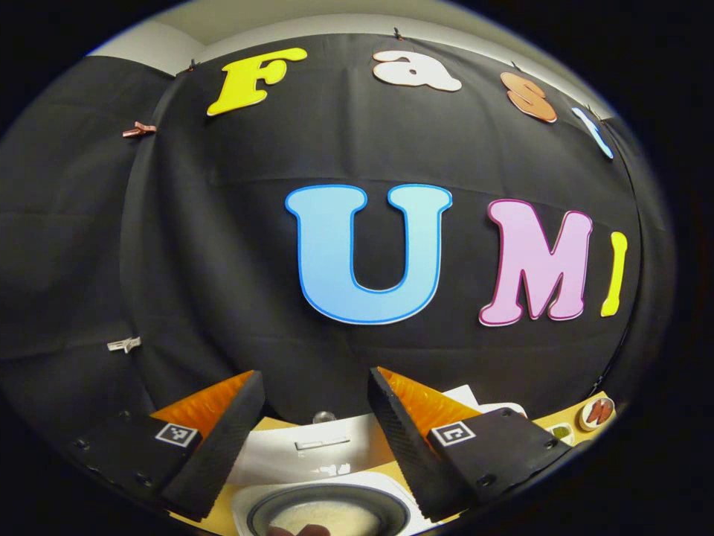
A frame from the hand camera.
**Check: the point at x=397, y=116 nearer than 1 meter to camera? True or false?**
true

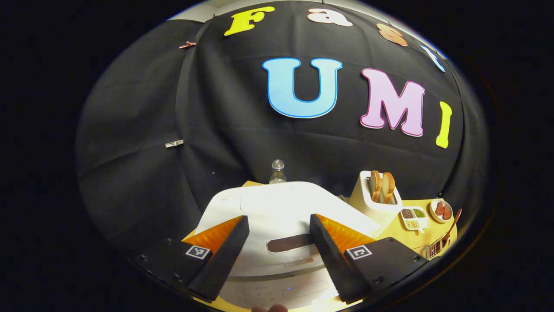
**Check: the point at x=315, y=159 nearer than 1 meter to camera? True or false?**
true

